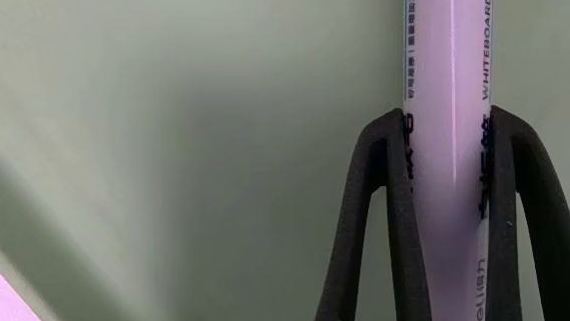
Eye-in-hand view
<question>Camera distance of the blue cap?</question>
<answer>The camera can't see the blue cap from here.</answer>
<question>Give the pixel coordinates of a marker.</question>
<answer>(449, 47)</answer>
